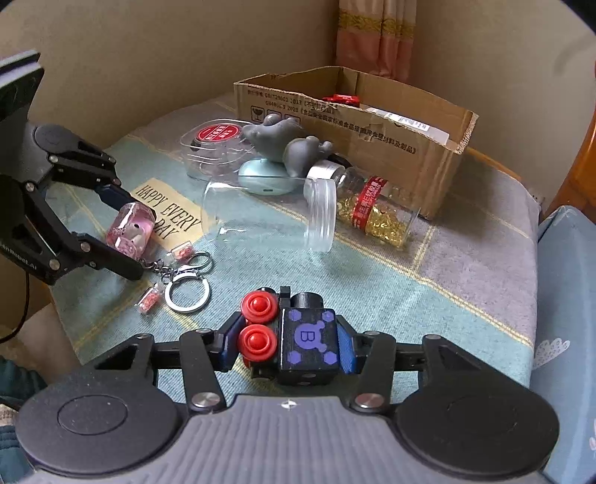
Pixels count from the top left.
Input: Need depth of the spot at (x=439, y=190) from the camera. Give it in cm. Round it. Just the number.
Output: 21
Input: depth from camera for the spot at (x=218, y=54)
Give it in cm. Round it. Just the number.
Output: 46
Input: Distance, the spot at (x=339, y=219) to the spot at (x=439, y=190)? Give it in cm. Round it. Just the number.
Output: 9
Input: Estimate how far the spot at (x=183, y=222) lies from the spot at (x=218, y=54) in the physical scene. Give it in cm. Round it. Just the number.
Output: 47
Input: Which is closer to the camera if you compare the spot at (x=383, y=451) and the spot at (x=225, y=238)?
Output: spot at (x=383, y=451)
